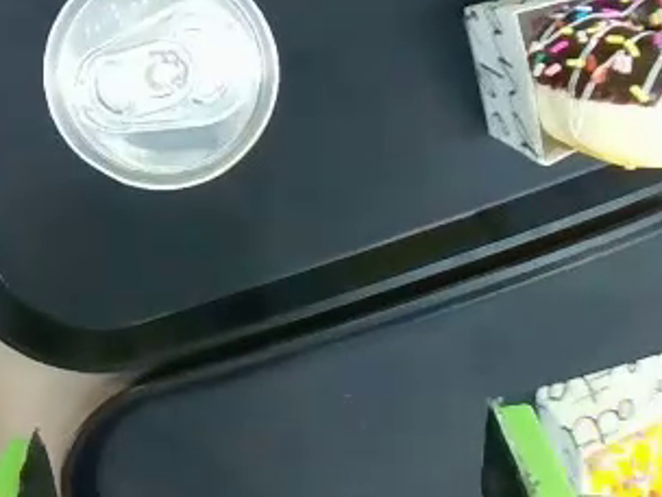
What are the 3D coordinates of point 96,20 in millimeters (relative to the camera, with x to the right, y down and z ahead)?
(-83, -81, 265)

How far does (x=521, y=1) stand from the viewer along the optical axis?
0.259 m

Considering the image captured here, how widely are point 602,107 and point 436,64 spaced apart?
84mm

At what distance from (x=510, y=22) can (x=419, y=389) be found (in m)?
0.162

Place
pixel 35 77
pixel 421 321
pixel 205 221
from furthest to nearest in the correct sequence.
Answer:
pixel 421 321
pixel 205 221
pixel 35 77

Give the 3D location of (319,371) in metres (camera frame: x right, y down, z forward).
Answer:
(-0.004, 0.051, 0.324)

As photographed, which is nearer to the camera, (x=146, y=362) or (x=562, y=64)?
(x=562, y=64)

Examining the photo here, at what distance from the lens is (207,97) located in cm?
28.0

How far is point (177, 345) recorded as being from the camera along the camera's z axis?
31.1cm

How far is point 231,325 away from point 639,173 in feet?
0.587

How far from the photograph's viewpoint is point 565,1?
0.796 feet

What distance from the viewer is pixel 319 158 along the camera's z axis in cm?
29.5

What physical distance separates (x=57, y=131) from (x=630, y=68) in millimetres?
200

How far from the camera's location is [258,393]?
0.324 meters

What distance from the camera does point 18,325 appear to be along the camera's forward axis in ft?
0.979

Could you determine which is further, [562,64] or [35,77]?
[35,77]

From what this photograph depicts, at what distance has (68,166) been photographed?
0.931 feet
